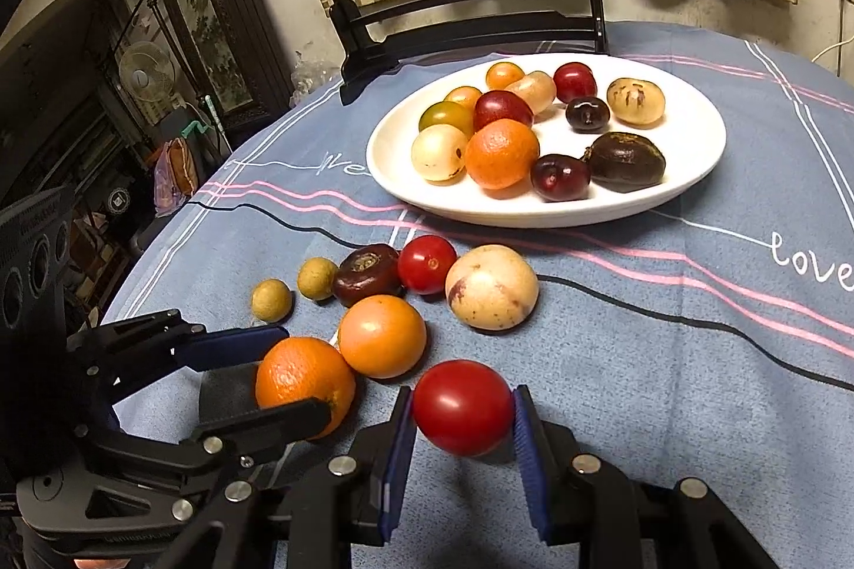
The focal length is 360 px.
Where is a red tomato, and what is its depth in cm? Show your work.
Pixel: (462, 406)
Opposite edges: (412, 408), (515, 408)
Span in the image = 515 - 412 = 103 px
True span: about 3.2 cm
Depth = focal length * true span / span in the image = 360 * 3.2 / 103 = 11.2 cm
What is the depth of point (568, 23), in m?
0.320
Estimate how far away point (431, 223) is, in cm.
21.6
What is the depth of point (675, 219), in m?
0.173
